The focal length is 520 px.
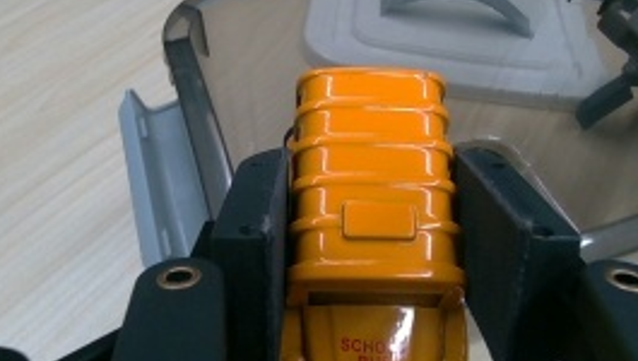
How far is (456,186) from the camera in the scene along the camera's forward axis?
0.10 meters

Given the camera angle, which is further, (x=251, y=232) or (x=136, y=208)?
(x=136, y=208)

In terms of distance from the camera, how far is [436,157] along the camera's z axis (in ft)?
0.33

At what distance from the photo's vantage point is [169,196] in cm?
18.8

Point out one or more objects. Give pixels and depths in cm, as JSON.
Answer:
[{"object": "orange toy school bus", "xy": [369, 229], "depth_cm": 8.9}]

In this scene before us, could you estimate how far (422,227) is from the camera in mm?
91

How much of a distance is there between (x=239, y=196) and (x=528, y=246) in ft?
0.15

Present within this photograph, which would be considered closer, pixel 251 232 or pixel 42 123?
pixel 251 232

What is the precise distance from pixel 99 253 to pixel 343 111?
217 millimetres

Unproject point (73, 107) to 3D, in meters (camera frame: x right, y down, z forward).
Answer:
(-0.162, -0.049, 0.345)

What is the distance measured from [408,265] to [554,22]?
255mm

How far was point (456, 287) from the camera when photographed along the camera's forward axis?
0.290 ft

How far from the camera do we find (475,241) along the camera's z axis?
3.57 inches

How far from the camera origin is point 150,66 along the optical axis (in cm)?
37.7

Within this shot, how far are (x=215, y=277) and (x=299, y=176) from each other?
0.03 m

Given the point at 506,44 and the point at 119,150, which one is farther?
the point at 119,150

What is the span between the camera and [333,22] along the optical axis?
24.8 cm

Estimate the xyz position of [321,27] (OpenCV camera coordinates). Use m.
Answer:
(0.001, -0.073, 0.247)
